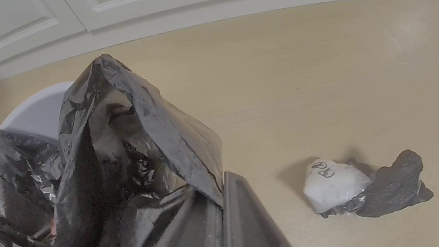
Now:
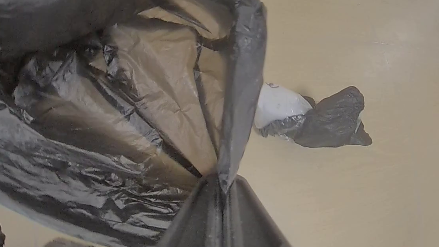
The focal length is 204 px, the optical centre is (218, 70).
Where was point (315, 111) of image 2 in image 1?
[376, 188]
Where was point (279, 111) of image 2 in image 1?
[339, 199]
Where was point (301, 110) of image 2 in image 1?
[360, 187]
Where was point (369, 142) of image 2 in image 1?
[431, 196]
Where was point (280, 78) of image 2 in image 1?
[325, 148]
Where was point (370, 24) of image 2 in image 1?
[397, 41]
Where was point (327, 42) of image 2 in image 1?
[363, 83]
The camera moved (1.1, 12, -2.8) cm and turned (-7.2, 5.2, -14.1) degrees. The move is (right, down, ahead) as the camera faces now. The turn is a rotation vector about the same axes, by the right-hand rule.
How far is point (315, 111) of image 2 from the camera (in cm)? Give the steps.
Match in image 1: (376, 188)
Lens distortion: too large to triangulate
Depth ≈ 28.6 cm
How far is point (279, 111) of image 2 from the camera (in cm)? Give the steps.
Match in image 1: (339, 199)
Lens distortion: too large to triangulate
Depth ≈ 29.5 cm
